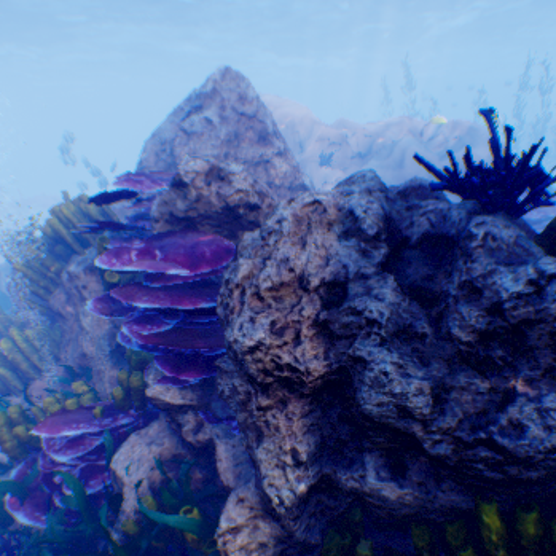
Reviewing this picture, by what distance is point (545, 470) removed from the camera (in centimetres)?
216

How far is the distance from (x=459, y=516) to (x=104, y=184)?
20021 millimetres

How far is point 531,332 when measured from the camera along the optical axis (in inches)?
87.2

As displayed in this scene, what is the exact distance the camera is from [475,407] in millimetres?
2266

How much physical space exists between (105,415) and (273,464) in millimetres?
2387

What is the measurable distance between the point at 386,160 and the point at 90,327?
9.44 metres

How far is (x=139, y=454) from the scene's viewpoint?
4.07 m

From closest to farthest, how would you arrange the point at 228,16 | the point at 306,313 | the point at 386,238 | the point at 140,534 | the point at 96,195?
the point at 306,313, the point at 386,238, the point at 140,534, the point at 228,16, the point at 96,195

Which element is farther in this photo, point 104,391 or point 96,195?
point 96,195

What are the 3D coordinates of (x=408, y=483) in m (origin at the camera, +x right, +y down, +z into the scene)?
(0.68, 1.07, 2.48)

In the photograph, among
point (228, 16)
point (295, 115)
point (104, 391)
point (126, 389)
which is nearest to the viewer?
point (126, 389)

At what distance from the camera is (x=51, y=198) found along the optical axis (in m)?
39.1

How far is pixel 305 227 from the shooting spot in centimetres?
283

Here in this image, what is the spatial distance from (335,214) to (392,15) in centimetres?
4426

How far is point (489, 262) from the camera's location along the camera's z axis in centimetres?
238

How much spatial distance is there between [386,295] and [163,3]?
125ft

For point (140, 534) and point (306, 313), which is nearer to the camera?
point (306, 313)

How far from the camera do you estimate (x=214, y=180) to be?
4.20m

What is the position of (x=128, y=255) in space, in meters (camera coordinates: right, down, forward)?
(-1.06, -0.13, 3.80)

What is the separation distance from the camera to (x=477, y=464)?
7.32 feet

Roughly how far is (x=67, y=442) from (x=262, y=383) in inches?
110

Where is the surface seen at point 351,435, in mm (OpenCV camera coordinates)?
(411, 882, 2702)

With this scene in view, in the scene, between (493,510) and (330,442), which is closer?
(493,510)
